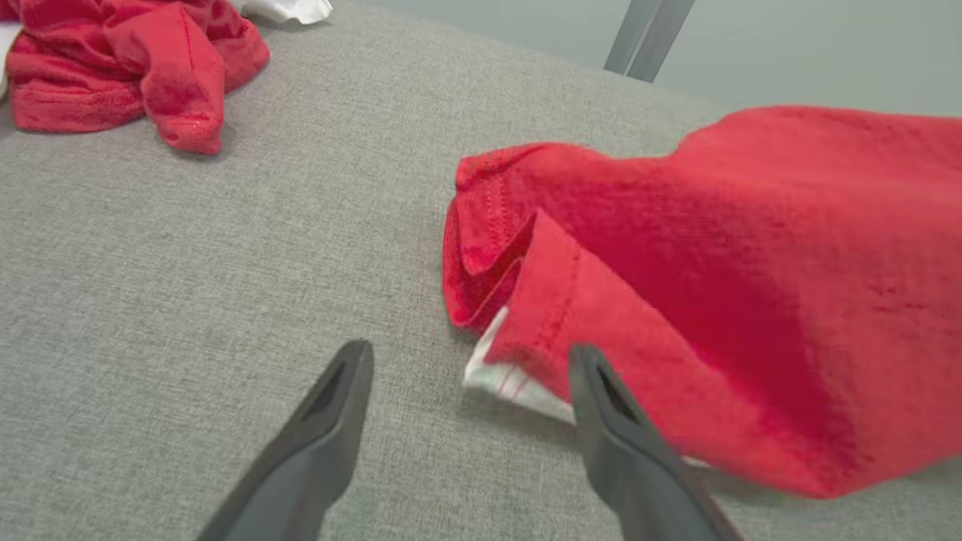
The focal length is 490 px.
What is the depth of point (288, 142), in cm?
23.2
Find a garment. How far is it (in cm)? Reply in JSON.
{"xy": [815, 274], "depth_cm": 14.6}
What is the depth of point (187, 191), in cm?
20.4
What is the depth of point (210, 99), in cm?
20.3
